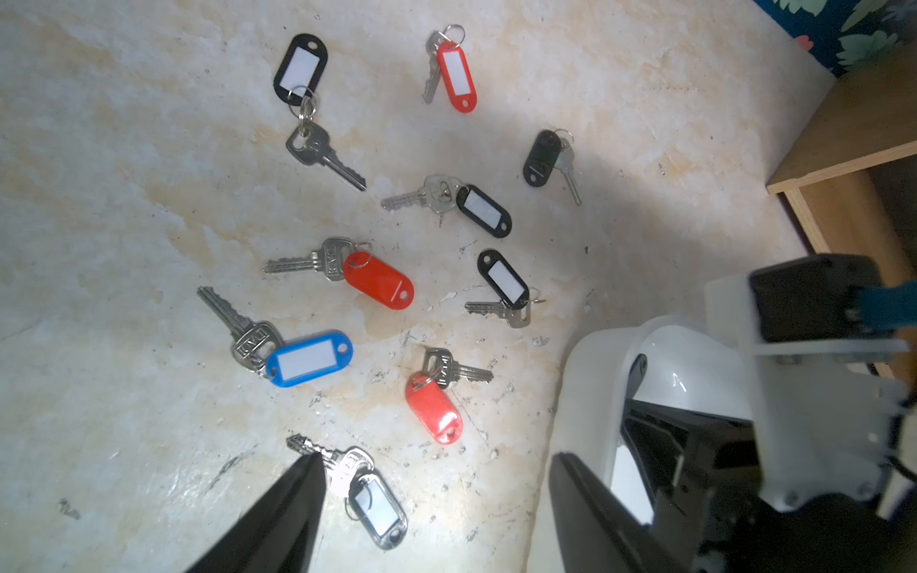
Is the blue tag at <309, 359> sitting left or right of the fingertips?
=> Left.
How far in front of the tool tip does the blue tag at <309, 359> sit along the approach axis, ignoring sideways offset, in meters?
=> 0.087 m.
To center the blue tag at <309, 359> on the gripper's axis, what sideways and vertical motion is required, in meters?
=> 0.081 m left / 0.032 m down.
